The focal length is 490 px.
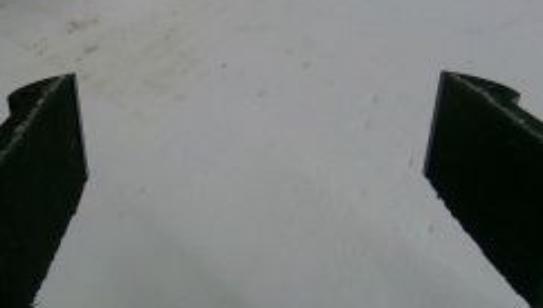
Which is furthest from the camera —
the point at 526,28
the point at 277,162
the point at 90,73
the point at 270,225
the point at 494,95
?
the point at 526,28

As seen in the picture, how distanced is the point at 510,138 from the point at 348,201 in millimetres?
121

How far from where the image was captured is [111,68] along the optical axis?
0.872ft

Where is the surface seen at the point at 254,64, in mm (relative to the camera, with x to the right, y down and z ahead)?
(-10, -49, 267)

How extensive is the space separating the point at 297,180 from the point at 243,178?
23 millimetres

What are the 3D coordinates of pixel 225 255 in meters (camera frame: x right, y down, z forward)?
(-0.018, 0.039, 0.189)

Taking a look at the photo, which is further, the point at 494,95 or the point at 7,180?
the point at 494,95

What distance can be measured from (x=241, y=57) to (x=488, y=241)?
0.198 meters

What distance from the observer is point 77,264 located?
0.185 metres

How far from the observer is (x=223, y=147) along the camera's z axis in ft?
0.741

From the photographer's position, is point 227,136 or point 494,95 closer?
point 494,95

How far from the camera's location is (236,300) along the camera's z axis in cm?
17.7

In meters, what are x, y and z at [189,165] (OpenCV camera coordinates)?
(-0.037, 0.005, 0.219)

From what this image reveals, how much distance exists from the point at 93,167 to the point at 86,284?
5.8 cm

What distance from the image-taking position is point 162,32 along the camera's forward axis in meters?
0.288

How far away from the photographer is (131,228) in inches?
7.74

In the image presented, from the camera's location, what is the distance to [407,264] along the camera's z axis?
18.8 centimetres

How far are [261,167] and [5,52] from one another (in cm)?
18.1

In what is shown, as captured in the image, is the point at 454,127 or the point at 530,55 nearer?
the point at 454,127

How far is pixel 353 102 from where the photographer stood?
0.805 ft

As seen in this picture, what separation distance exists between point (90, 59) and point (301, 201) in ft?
0.501

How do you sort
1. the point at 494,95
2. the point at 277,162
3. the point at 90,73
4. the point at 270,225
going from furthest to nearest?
the point at 90,73 → the point at 277,162 → the point at 270,225 → the point at 494,95

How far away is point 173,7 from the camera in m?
0.308
